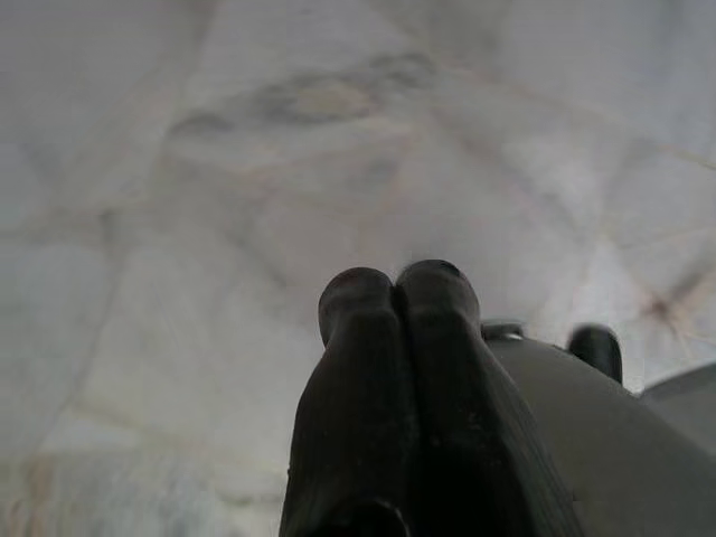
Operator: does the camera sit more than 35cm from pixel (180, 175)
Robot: yes
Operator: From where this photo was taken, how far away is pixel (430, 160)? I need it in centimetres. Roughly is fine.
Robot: 62cm
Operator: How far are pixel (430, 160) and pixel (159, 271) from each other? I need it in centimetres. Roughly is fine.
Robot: 40cm
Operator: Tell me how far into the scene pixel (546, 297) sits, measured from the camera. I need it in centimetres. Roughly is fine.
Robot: 63cm
